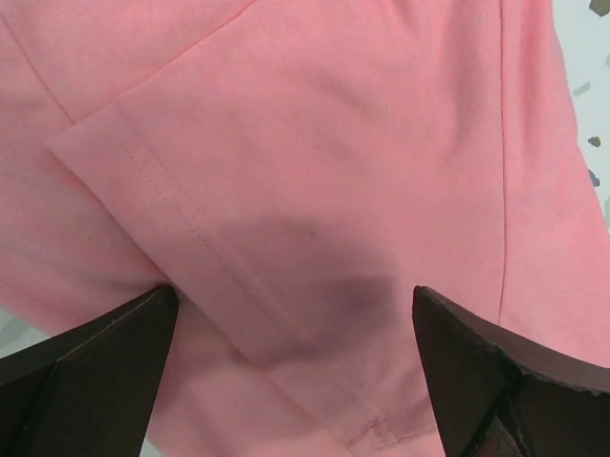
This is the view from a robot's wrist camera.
quick q: pixel [422, 87] under 7.9 cm from the cam?
A: No
B: Yes
A
Which would the camera see as farther away: pixel [364, 269] or pixel [557, 268]?
A: pixel [364, 269]
B: pixel [557, 268]
B
What depth would a depth sensor at the camera report for pixel [338, 301]?
A: 16 cm
B: 27 cm
A
In this picture, how far from the camera is pixel [221, 363]?
A: 16 cm
B: 68 cm
C: 33 cm
A
Distance of pixel [528, 127] from the lens?
A: 17 cm
B: 3 cm
C: 10 cm
D: 5 cm
A
